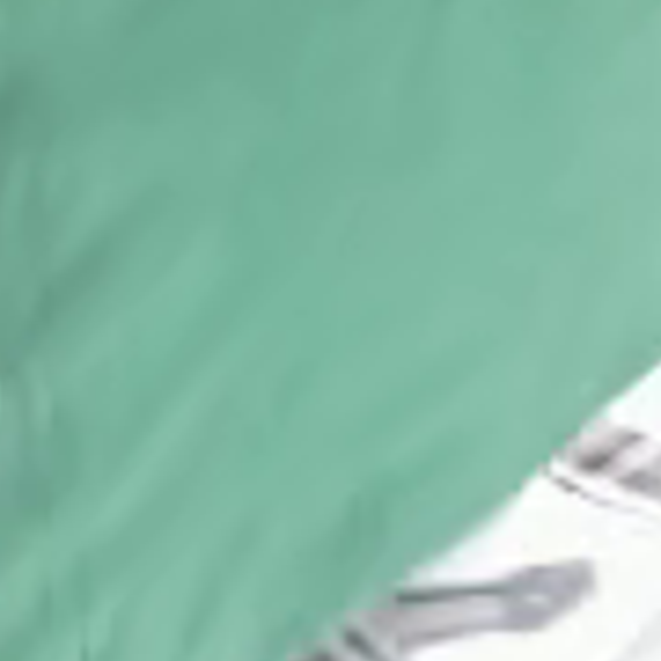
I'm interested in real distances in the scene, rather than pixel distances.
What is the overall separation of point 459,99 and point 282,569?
0.110 metres

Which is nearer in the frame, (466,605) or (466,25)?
(466,25)

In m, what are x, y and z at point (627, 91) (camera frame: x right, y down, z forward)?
(0.062, -0.049, 0.363)

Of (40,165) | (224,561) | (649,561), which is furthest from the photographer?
(649,561)

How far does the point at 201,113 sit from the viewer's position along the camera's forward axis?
10.50 inches

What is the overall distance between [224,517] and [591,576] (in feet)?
0.702

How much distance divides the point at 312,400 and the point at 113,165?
9.3 cm

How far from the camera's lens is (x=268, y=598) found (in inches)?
14.63

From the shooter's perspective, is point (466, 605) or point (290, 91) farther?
point (466, 605)

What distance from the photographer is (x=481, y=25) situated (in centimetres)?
30.8

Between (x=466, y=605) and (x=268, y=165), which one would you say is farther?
(x=466, y=605)

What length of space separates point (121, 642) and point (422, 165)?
0.106m

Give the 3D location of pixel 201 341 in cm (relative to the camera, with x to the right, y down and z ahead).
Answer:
(-2.2, 0.2, 30.1)

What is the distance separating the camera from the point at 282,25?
0.269 m

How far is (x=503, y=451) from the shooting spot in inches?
16.41

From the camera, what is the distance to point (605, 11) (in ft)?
1.105

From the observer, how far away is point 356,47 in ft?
0.935

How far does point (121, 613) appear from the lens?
331 millimetres

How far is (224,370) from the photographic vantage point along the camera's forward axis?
0.311 m

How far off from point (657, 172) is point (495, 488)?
86mm

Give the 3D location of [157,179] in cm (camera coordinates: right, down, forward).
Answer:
(-2.6, -2.3, 26.8)

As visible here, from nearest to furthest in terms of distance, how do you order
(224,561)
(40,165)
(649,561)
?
1. (40,165)
2. (224,561)
3. (649,561)

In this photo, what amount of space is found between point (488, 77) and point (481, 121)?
0.034ft
